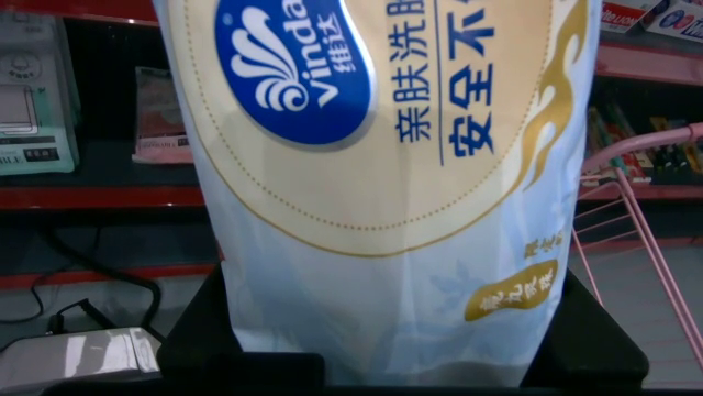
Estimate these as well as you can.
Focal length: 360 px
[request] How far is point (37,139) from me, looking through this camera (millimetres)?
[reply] 592
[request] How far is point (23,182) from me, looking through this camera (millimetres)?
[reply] 599
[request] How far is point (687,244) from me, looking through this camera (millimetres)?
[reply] 1515
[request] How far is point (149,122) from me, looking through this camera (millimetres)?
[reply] 659
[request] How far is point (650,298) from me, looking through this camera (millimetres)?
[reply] 1378
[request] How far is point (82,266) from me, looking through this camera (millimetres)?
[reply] 923
